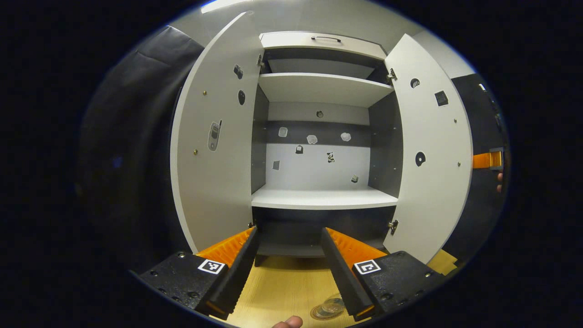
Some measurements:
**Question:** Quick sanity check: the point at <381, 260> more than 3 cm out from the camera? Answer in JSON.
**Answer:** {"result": true}

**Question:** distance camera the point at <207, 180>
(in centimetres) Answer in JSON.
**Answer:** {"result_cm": 19.4}

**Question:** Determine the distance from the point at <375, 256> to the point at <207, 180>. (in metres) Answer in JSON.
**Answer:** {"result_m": 0.231}

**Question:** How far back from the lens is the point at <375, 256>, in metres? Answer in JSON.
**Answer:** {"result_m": 0.078}

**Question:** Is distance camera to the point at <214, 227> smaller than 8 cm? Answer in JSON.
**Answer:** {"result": false}

